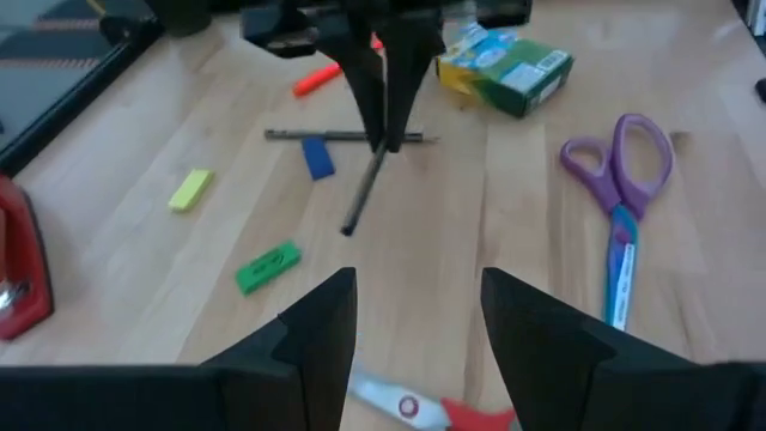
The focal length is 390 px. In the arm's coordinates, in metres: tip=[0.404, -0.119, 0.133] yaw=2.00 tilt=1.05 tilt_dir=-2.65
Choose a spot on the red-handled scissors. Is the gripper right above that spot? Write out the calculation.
Red-handled scissors: pixel (429, 413)
Going straight down, the gripper lands at: (433, 406)
Error right in the image ≈ -0.003 m
Error up in the image ≈ -0.003 m
Image right, in the arm's axes = (cos(yaw), sin(yaw)) = (cos(2.00), sin(2.00)) = (-0.416, 0.909)
Image up, in the arm's axes = (-sin(yaw), cos(yaw)) = (-0.909, -0.416)
Move = error right × image right + error up × image up = -0.003 × (-0.416, 0.909) + (-0.003) × (-0.909, -0.416) = (0.004, -0.001) m
New position = tip + move = (0.404, -0.119) + (0.004, -0.001) = (0.408, -0.120) m
Length of the move = √(0.004² + (-0.001)²) = 0.004 m
Lined up (within 0.02 m)? 0.004 < 0.02, so yes
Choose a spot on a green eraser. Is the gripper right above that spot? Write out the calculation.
Green eraser: pixel (280, 259)
Going straight down, the gripper lands at: (433, 406)
Error right in the image ≈ -0.104 m
Error up in the image ≈ 0.104 m
Image right, in the arm's axes = (cos(yaw), sin(yaw)) = (cos(2.00), sin(2.00)) = (-0.416, 0.909)
Image up, in the arm's axes = (-sin(yaw), cos(yaw)) = (-0.909, -0.416)
Move = error right × image right + error up × image up = -0.104 × (-0.416, 0.909) + 0.104 × (-0.909, -0.416) = (-0.051, -0.138) m
New position = tip + move = (0.404, -0.119) + (-0.051, -0.138) = (0.353, -0.257) m
Length of the move = √((-0.051)² + (-0.138)²) = 0.147 m
Lined up (within 0.02 m)? 0.147 ≥ 0.02, so no
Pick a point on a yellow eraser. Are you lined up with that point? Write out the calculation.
Yellow eraser: pixel (187, 195)
Going straight down, the gripper lands at: (433, 406)
Error right in the image ≈ -0.204 m
Error up in the image ≈ 0.180 m
Image right, in the arm's axes = (cos(yaw), sin(yaw)) = (cos(2.00), sin(2.00)) = (-0.416, 0.909)
Image up, in the arm's axes = (-sin(yaw), cos(yaw)) = (-0.909, -0.416)
Move = error right × image right + error up × image up = -0.204 × (-0.416, 0.909) + 0.180 × (-0.909, -0.416) = (-0.079, -0.260) m
New position = tip + move = (0.404, -0.119) + (-0.079, -0.260) = (0.325, -0.379) m
Length of the move = √((-0.079)² + (-0.260)²) = 0.272 m
Lined up (within 0.02 m)? 0.272 ≥ 0.02, so no
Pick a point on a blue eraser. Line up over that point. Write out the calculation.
Blue eraser: pixel (315, 149)
Going straight down, the gripper lands at: (433, 406)
Error right in the image ≈ -0.090 m
Error up in the image ≈ 0.221 m
Image right, in the arm's axes = (cos(yaw), sin(yaw)) = (cos(2.00), sin(2.00)) = (-0.416, 0.909)
Image up, in the arm's axes = (-sin(yaw), cos(yaw)) = (-0.909, -0.416)
Move = error right × image right + error up × image up = -0.090 × (-0.416, 0.909) + 0.221 × (-0.909, -0.416) = (-0.163, -0.174) m
New position = tip + move = (0.404, -0.119) + (-0.163, -0.174) = (0.241, -0.293) m
Length of the move = √((-0.163)² + (-0.174)²) = 0.238 m
Lined up to begin with (within 0.02 m)? 0.238 ≥ 0.02, so no
